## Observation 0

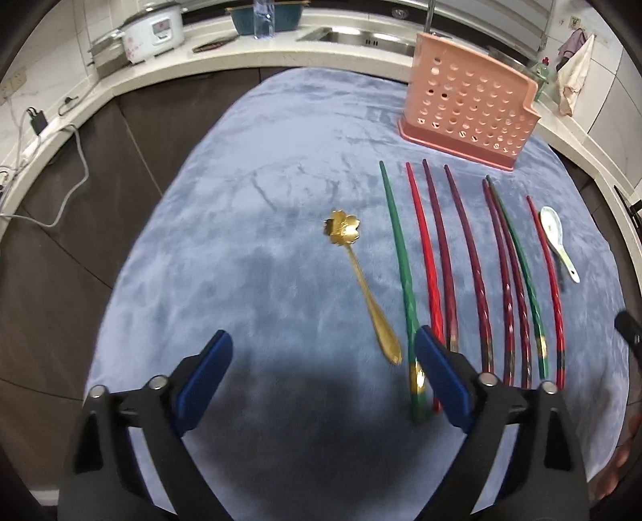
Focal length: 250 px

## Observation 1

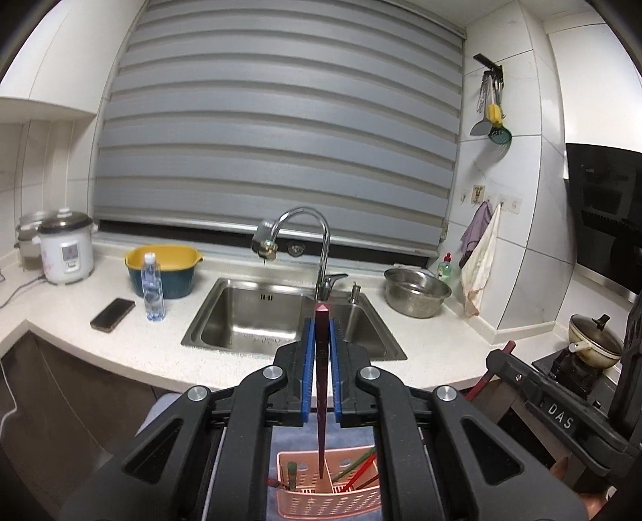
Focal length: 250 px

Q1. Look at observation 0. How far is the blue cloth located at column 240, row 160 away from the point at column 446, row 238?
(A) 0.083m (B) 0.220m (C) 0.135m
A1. (B) 0.220m

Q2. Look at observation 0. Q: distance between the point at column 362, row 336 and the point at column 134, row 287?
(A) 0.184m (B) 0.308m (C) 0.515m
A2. (A) 0.184m

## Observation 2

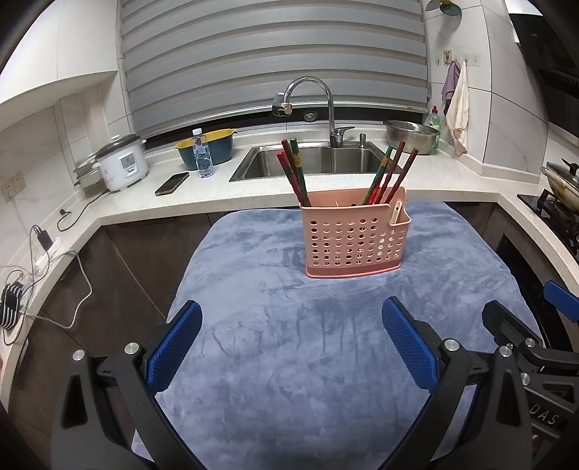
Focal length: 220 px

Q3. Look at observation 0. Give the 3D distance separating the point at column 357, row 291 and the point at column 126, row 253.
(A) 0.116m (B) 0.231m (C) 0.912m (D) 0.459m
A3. (C) 0.912m

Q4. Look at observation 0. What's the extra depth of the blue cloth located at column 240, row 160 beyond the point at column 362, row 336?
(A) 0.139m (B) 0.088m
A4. (B) 0.088m

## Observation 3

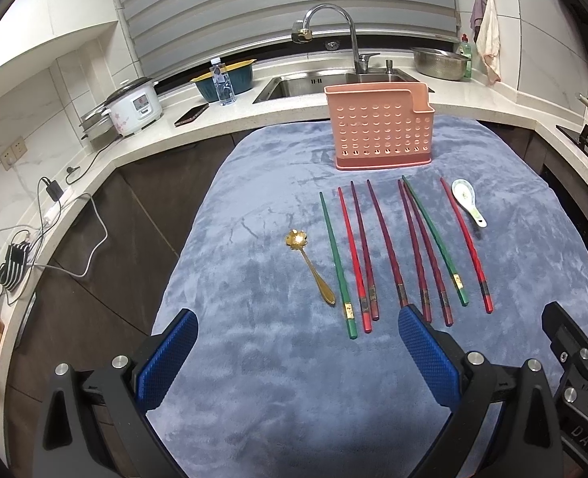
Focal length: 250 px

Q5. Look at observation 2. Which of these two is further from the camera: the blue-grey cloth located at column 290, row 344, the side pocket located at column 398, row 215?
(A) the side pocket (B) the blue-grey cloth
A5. (A) the side pocket

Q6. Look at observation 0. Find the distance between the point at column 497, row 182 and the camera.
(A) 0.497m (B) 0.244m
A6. (B) 0.244m

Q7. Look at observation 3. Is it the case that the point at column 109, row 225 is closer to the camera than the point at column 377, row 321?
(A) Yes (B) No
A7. (B) No

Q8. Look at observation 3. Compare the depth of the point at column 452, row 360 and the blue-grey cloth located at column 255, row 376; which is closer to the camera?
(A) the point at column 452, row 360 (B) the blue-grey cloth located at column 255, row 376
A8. (A) the point at column 452, row 360

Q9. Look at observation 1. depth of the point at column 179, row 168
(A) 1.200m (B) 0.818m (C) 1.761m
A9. (B) 0.818m

